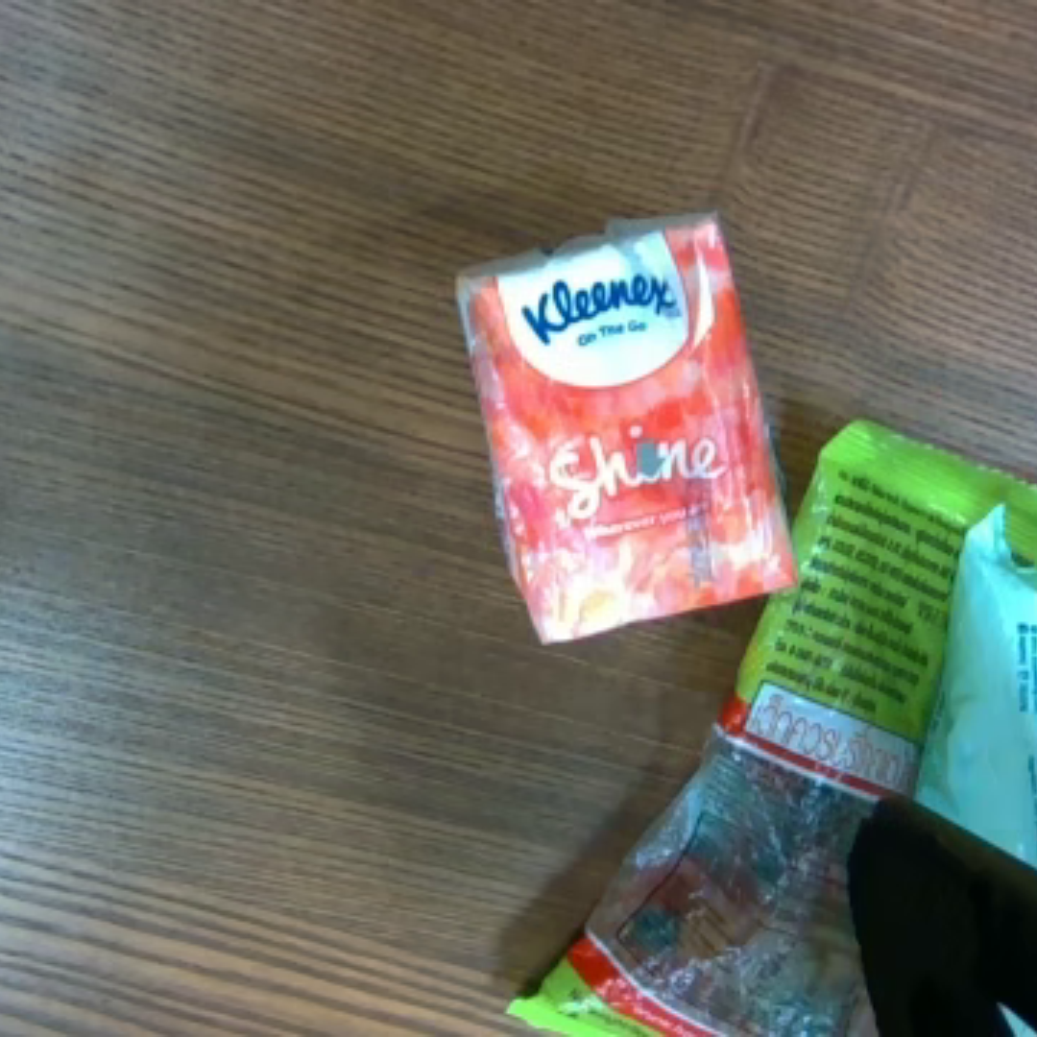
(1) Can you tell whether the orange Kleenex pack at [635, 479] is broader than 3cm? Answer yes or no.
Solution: Yes
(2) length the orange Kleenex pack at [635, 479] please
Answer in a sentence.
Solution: At its longest, the orange Kleenex pack at [635, 479] measures roughly 7.5cm.
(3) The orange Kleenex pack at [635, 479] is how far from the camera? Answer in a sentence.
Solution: Relative to the camera, the orange Kleenex pack at [635, 479] sits at a depth of 17.9cm.
